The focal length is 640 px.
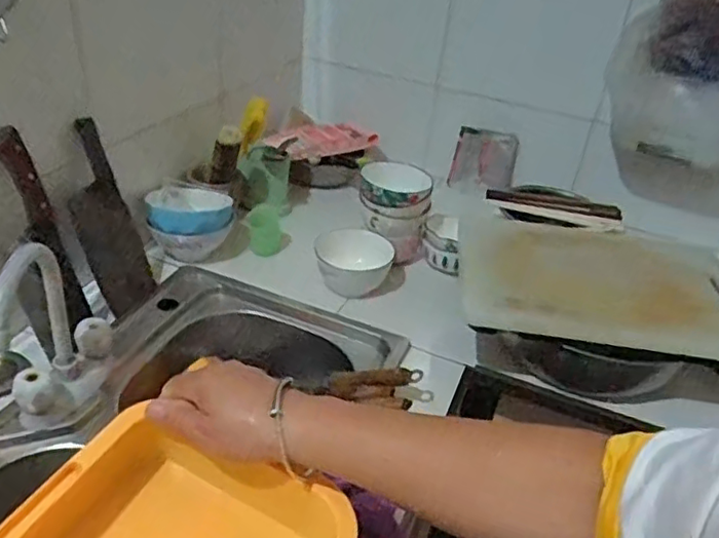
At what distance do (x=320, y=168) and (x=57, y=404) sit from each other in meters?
0.74

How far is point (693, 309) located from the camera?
0.81m

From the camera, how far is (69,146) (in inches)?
33.73

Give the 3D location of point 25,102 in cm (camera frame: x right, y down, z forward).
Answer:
(-40.7, -20.3, 77.5)

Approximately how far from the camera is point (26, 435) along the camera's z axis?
0.77 meters

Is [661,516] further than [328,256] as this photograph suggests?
No

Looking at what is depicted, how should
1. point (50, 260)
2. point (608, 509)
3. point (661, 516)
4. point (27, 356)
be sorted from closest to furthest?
point (661, 516) < point (608, 509) < point (50, 260) < point (27, 356)

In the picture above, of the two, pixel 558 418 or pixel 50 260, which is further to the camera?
pixel 558 418

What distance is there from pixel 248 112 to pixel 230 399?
776mm

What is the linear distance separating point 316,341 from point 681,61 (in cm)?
77.5

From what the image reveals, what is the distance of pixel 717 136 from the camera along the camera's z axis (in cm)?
112.6

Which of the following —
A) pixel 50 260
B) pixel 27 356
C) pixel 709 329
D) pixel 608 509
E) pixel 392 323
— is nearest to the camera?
pixel 608 509

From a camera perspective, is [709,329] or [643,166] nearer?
[709,329]

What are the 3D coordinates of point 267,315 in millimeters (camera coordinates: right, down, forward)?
(-144, 73, 1008)

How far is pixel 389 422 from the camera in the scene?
1.455ft

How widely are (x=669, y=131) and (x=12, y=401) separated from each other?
108.4cm

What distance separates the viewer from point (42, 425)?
778mm

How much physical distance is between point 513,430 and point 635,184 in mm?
999

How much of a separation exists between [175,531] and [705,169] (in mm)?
1121

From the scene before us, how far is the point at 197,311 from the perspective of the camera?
1.03 metres

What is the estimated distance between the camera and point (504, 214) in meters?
1.22

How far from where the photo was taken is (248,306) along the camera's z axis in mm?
1017

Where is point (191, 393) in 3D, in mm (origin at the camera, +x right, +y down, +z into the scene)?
(-123, 92, 473)
